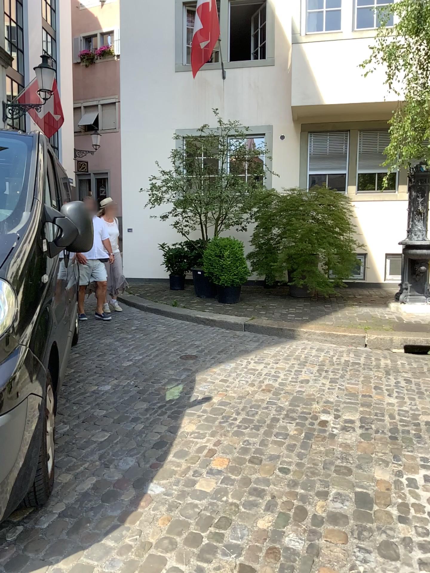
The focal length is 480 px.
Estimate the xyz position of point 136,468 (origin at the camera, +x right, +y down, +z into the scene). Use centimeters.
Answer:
(-43, 100, 261)

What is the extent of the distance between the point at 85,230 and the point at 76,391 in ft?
5.38

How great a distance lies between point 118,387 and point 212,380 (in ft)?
2.66

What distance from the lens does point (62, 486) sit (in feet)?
7.95

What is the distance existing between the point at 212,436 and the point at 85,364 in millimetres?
1892

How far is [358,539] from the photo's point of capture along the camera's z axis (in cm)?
204

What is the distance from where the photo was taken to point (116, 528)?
2092 mm

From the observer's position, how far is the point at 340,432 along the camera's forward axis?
311 centimetres

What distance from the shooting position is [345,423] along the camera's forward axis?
3256 millimetres

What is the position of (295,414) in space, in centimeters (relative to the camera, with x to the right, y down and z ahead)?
(57, 92, 340)

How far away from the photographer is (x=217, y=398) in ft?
12.1

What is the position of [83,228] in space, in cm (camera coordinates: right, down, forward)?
(-73, -31, 261)

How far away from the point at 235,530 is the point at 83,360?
287 centimetres

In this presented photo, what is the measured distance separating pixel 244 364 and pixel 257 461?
2.00 meters

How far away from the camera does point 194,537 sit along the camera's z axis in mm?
2031

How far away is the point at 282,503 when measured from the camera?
2297mm

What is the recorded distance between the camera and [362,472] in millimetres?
2602
